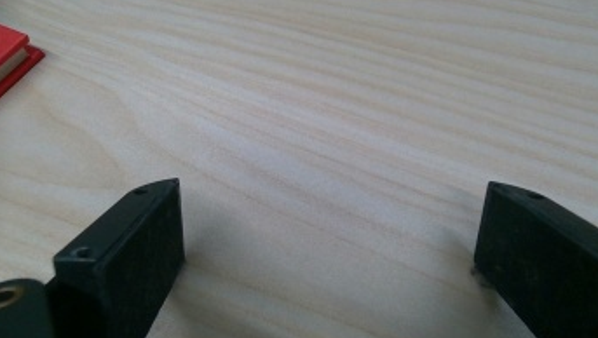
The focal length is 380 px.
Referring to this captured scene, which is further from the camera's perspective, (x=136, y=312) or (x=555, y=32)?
(x=555, y=32)

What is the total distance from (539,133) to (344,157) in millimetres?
65

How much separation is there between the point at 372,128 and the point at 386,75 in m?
0.024

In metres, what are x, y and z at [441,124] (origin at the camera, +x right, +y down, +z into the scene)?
(0.047, -0.015, 0.125)

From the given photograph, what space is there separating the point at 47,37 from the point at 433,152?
147 millimetres

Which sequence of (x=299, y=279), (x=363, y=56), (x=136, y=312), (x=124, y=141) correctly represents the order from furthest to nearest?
(x=363, y=56) > (x=124, y=141) > (x=299, y=279) > (x=136, y=312)

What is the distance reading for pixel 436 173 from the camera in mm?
116

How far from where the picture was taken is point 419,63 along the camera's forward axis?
0.138m

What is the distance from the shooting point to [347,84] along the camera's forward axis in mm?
133

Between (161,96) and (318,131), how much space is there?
5.5 cm

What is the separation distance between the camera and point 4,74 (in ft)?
0.417

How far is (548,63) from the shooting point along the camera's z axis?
0.457 ft

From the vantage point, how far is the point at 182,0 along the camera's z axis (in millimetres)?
153

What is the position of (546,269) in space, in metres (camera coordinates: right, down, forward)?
(0.045, 0.018, 0.069)

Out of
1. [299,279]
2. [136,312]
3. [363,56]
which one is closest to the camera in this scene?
[136,312]

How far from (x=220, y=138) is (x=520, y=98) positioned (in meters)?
0.103

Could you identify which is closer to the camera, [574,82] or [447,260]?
[447,260]

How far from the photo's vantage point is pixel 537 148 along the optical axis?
0.397 ft

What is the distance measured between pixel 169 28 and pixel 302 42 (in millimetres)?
52

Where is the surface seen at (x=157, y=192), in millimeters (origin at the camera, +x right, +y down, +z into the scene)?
(-30, 5, 80)

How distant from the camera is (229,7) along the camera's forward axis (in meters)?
0.152

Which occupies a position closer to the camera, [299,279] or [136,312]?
[136,312]

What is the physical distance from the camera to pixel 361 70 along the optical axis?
5.35 inches
